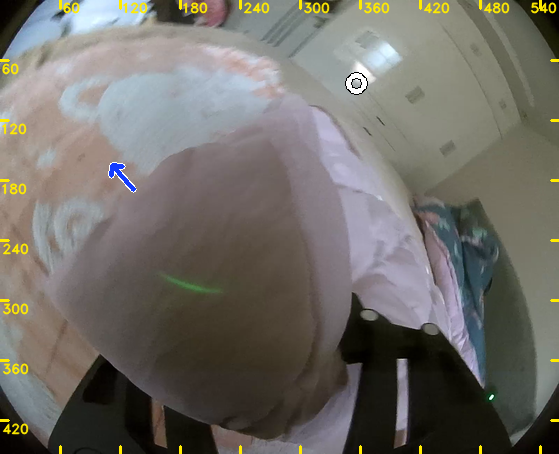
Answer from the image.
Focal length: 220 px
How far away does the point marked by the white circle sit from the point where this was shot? 6.1 feet.
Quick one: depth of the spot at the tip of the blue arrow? 0.4 feet.
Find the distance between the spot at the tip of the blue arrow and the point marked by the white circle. 8.0 feet.
